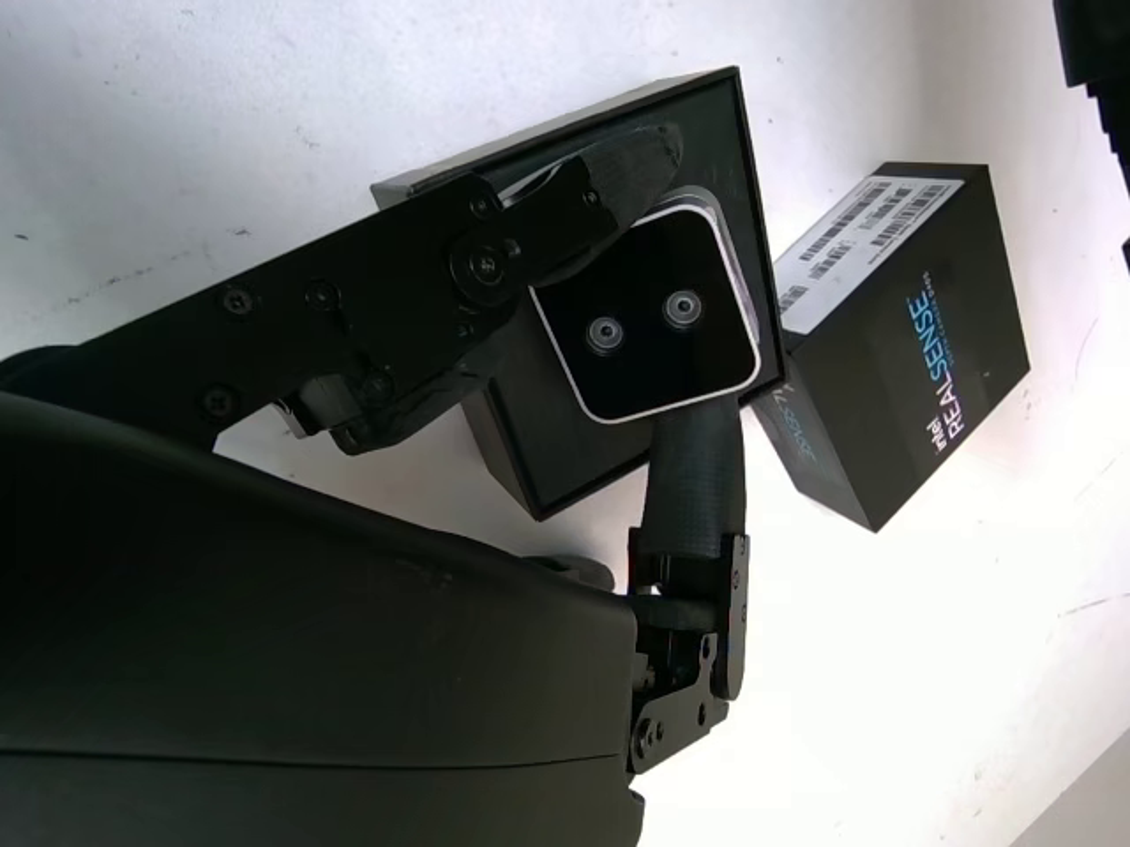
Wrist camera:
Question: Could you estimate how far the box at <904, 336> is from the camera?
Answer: about 0.223 metres

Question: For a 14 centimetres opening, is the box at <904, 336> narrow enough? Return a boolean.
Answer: true

